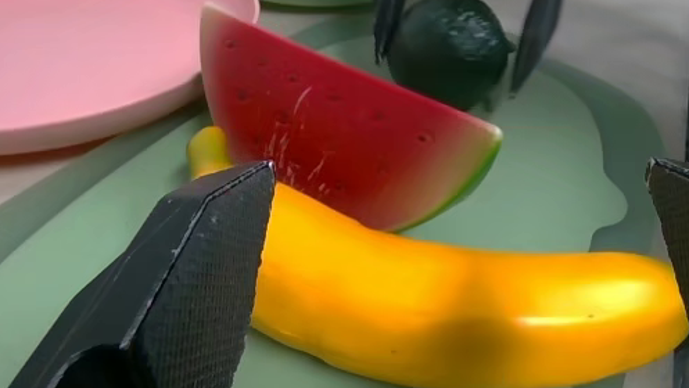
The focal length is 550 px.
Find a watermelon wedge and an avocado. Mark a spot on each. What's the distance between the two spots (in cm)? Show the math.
Watermelon wedge: pixel (355, 142), depth ≈ 19.0 cm
Avocado: pixel (448, 53), depth ≈ 24.6 cm
Gap across the image ≈ 5.3 cm
Depth gap = 24.6 - 19.0 = 5.6 cm
Distance = √(gap across the image² + depth gap²) = √(5.3² + 5.6²) = 7.7 cm
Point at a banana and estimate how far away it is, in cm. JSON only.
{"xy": [435, 316], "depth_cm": 14.5}
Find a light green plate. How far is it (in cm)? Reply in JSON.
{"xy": [566, 180], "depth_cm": 23.9}
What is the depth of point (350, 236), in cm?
16.2
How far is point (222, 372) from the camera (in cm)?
7.4
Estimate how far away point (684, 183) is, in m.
0.088
